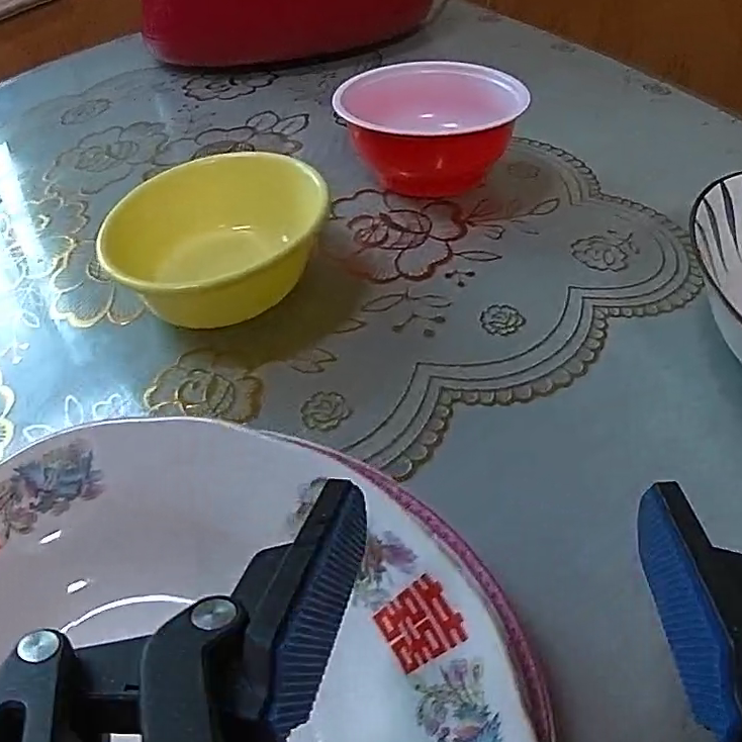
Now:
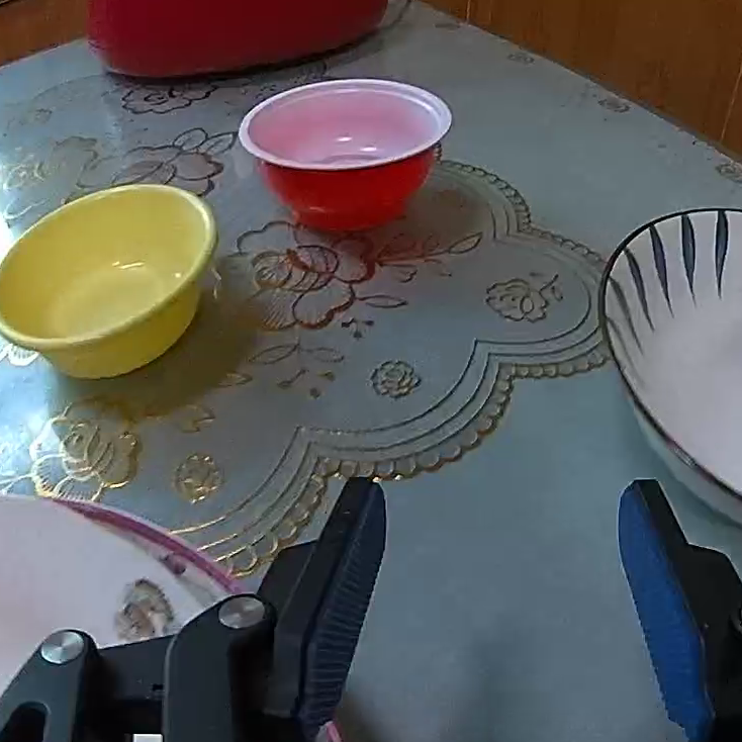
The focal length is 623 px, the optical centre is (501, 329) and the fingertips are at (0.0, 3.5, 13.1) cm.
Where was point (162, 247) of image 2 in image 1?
[269, 205]
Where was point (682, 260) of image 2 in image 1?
out of view
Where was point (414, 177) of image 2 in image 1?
[498, 146]
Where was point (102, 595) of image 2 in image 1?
[276, 501]
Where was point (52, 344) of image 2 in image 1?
[173, 289]
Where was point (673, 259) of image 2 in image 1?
[740, 211]
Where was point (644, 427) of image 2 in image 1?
[738, 346]
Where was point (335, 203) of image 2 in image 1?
[428, 169]
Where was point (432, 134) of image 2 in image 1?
[513, 108]
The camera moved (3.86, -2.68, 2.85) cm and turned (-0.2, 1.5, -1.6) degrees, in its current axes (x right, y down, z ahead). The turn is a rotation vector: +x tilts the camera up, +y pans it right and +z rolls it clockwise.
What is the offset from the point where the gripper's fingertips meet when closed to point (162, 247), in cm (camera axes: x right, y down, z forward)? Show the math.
Same point in image 1: (269, 205)
Lens distortion: too large to triangulate
Estimated depth ≈ 28.4 cm
Right of the camera ≈ -17.4 cm
Down from the camera ≈ -4.2 cm
From the fingertips = (right, down, depth) − fingertips = (-17.4, -4.2, 28.4) − (0.0, 3.5, 13.1) = (-17.4, -7.7, 15.3) cm
Is that point where the fingertips would close? no
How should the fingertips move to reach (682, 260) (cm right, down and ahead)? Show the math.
Same point in image 1: out of view, so can't triangulate
Estimated depth ≈ 27.9 cm
Right of the camera ≈ 8.4 cm
Down from the camera ≈ -3.2 cm
From the fingertips = (right, down, depth) − fingertips = (8.4, -3.2, 27.9) − (0.0, 3.5, 13.1) = (8.4, -6.7, 14.8) cm
Is that point where the fingertips would close? no
